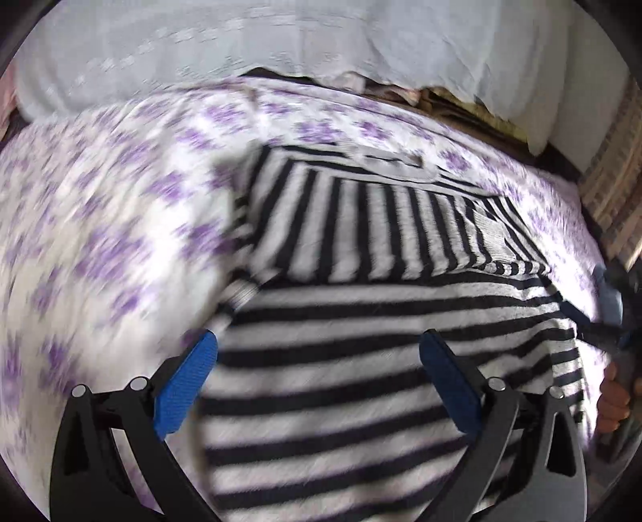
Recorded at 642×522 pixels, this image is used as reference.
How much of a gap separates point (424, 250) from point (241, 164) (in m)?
0.219

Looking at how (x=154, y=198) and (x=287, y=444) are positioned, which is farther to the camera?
(x=154, y=198)

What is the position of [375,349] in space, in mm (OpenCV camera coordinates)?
(36, 53, 145)

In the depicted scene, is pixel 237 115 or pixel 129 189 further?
pixel 237 115

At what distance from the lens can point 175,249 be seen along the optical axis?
0.578ft

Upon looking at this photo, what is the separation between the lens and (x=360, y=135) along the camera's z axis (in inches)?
13.96

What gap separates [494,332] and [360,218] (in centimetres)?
16.1

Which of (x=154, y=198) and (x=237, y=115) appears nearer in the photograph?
(x=154, y=198)

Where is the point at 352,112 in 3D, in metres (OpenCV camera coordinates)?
(0.061, -0.265, 0.369)

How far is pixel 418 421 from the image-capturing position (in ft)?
0.397

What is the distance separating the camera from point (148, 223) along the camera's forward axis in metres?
0.172

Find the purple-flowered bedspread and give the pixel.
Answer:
[100,225]

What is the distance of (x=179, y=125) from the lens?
0.265m

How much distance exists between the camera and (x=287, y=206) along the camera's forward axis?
0.212 meters

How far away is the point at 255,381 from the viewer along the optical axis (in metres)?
0.127

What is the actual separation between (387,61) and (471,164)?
0.321 m

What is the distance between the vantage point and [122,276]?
140 mm

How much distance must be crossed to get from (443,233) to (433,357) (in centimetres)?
16.9
